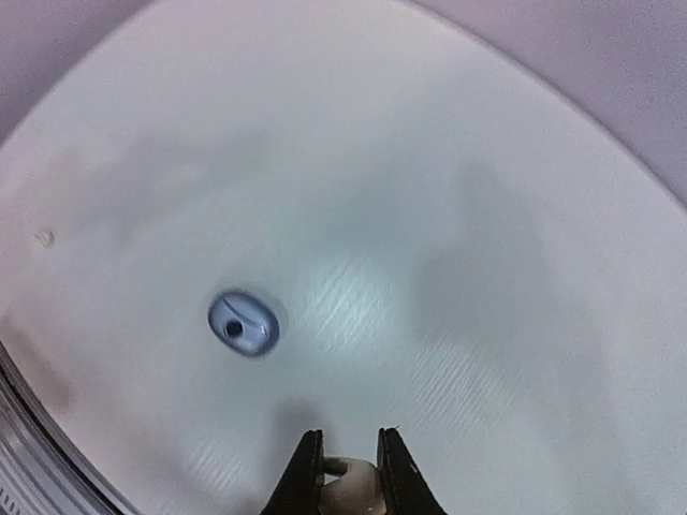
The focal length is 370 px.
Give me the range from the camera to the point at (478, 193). 13.8 in
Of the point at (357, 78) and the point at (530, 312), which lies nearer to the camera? the point at (530, 312)
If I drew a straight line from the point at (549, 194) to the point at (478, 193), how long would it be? 3.5 in
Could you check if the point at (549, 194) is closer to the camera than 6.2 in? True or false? false
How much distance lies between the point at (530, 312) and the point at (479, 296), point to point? 2.3 in
